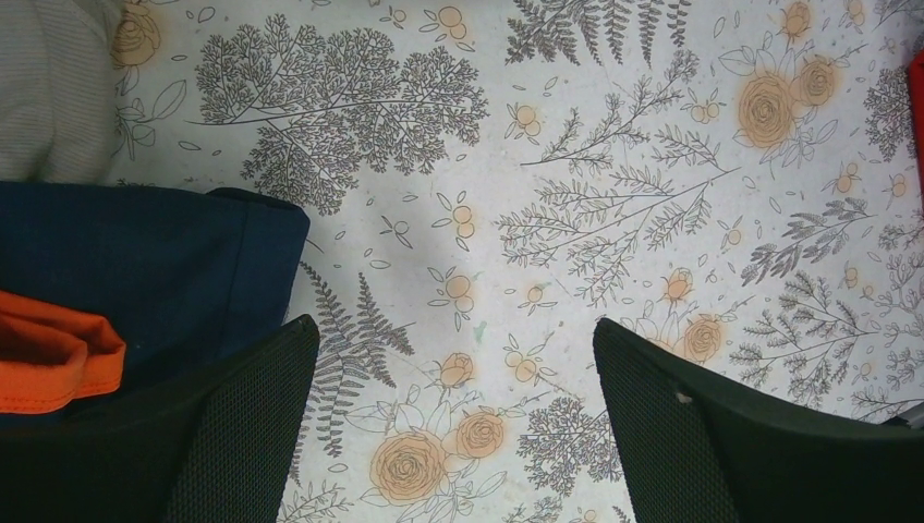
- How far ahead of your fingertips is the floral cloth at pixel (x=559, y=162), counting only the way the gripper faces (cm)? No need to be exact. Spell it out.
- twelve centimetres
- Does aligning the hand with the dark blue cloth at pixel (x=171, y=260) involve moving right?
- nope
- Horizontal alignment with the floral cloth at pixel (x=559, y=162) requires moving which way, left or right?
- right
- tcp to the dark blue cloth at pixel (x=171, y=260) along the approach axis, how far
Use cm. No need to be exact. Spell it out.
- four centimetres
